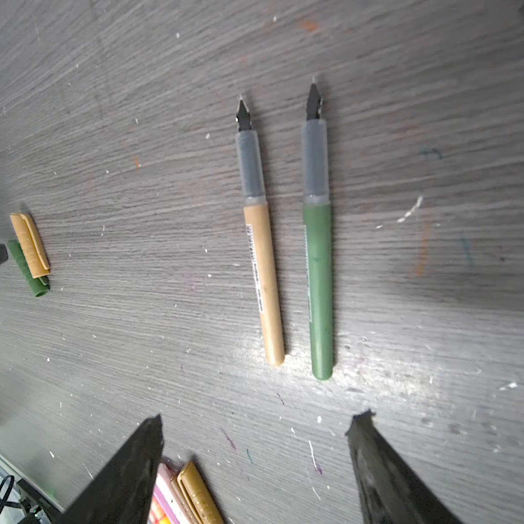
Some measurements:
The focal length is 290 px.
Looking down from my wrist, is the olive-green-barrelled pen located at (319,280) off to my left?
no
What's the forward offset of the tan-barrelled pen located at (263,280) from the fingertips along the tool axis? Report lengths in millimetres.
The approach depth from the fingertips to the tan-barrelled pen located at (263,280) is about 64 mm.
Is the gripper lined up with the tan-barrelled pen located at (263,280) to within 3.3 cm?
yes
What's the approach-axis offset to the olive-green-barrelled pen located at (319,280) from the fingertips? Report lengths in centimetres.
The forward distance from the fingertips along the gripper's pointing direction to the olive-green-barrelled pen located at (319,280) is 5.2 cm.
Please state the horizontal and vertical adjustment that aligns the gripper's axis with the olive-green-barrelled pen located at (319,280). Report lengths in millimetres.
Aligning the claw with the olive-green-barrelled pen located at (319,280) in gripper coordinates takes 29 mm to the right and 23 mm up.
